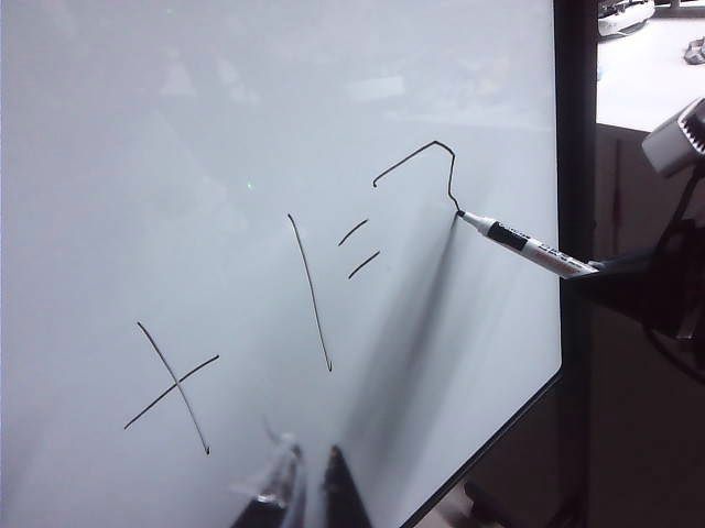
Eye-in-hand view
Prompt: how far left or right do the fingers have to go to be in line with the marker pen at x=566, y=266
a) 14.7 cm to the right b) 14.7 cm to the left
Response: a) 14.7 cm to the right

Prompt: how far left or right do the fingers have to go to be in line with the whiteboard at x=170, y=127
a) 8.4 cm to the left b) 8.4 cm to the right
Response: a) 8.4 cm to the left

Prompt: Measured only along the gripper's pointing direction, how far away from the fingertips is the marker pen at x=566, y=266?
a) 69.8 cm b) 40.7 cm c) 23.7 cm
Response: c) 23.7 cm

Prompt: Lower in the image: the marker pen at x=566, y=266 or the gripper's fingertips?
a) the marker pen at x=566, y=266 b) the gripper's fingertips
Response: b) the gripper's fingertips

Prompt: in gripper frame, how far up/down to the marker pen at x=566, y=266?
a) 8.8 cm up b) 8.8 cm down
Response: b) 8.8 cm down

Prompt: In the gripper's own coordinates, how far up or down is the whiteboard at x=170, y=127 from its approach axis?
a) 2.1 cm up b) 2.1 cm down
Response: a) 2.1 cm up

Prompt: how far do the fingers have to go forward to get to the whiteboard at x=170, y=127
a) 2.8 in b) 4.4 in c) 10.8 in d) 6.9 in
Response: d) 6.9 in

